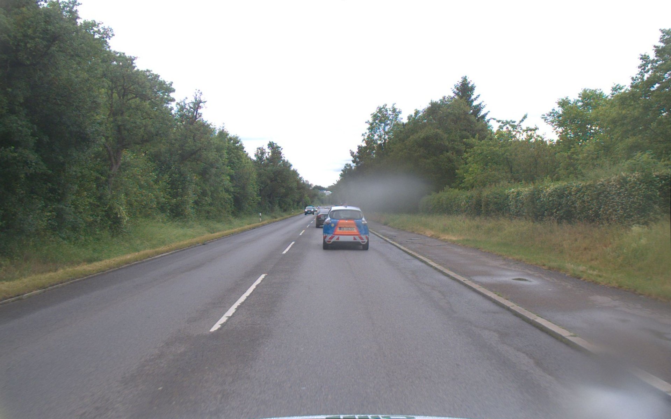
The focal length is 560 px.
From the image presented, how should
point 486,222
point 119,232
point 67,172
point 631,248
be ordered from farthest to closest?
1. point 486,222
2. point 119,232
3. point 67,172
4. point 631,248

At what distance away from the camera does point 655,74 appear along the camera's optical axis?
22521 millimetres

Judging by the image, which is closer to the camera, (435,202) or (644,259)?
(644,259)

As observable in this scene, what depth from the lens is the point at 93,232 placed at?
77.5 feet

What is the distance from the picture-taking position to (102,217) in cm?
2474

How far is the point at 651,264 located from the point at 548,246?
6.44m

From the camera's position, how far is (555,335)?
6.88 meters

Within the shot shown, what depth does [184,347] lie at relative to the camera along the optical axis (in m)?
6.29

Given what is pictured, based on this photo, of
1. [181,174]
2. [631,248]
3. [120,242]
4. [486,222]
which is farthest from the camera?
[181,174]

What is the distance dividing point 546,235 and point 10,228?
18.1 metres

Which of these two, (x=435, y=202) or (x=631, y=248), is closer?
(x=631, y=248)

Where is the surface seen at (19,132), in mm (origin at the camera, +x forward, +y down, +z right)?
(14626, -1824, -8327)

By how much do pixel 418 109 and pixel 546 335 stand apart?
57.2 metres

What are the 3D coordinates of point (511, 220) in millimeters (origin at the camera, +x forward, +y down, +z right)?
(25778, 634, 7765)

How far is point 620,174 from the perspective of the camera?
17557 millimetres

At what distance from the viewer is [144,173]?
33.6 m

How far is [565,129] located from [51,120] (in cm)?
2986

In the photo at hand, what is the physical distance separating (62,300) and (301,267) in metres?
5.90

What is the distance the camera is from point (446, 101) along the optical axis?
5600 centimetres

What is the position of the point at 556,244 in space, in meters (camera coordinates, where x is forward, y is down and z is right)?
(18.96, 1.22, 7.26)

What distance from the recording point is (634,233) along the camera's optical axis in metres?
14.5

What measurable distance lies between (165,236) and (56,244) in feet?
30.0
